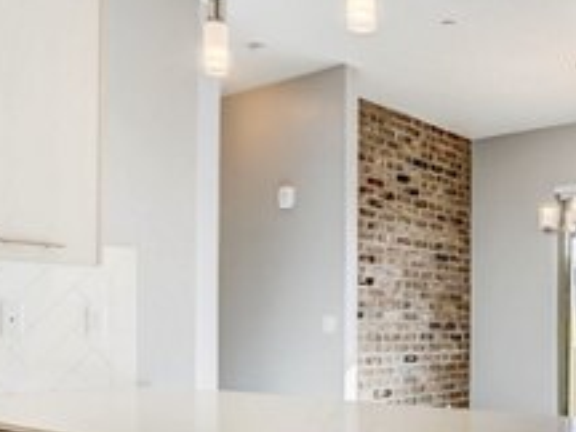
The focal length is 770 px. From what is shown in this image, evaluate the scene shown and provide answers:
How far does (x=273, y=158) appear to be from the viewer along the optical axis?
5.75 m

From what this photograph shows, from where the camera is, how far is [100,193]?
2.59 m

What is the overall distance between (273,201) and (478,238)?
212 centimetres

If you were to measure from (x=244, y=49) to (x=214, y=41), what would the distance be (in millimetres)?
2847

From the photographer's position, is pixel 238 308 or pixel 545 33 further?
pixel 238 308

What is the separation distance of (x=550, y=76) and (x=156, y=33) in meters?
2.96

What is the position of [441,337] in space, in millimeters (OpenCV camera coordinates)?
(1311, 1033, 6375)

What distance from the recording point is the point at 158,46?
130 inches

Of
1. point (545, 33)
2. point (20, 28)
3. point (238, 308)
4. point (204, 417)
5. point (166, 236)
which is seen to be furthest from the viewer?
point (238, 308)

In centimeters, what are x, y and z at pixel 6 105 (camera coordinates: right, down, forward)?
(-77, -29, 244)

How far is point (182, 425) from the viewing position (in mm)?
1813

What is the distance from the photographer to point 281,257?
219 inches

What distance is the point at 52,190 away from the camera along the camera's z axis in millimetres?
2490

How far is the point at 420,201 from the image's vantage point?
20.7 feet

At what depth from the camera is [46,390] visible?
2728 mm

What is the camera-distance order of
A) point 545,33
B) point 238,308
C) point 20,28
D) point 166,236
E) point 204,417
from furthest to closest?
1. point 238,308
2. point 545,33
3. point 166,236
4. point 20,28
5. point 204,417

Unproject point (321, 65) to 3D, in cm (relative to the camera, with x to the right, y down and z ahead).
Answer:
(26, -98, 537)

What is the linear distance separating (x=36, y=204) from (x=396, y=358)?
388cm

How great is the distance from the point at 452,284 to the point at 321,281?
1776 mm

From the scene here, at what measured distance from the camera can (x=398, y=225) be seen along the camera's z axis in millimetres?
6041

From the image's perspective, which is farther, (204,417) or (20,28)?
(20,28)

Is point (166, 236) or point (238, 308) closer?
point (166, 236)

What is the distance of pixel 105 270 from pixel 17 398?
1.95 ft
